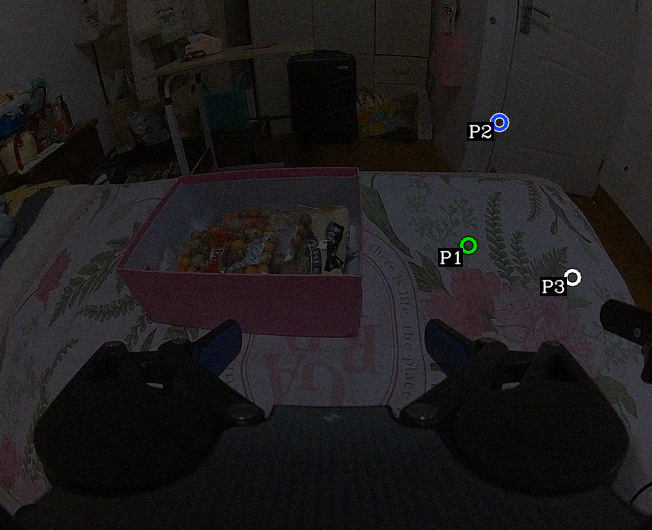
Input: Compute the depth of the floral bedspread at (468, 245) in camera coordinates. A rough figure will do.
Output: around 45 centimetres
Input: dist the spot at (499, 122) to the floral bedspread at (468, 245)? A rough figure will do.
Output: around 112 centimetres
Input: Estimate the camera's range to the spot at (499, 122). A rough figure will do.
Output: around 119 centimetres
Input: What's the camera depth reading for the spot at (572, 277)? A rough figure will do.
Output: around 38 centimetres
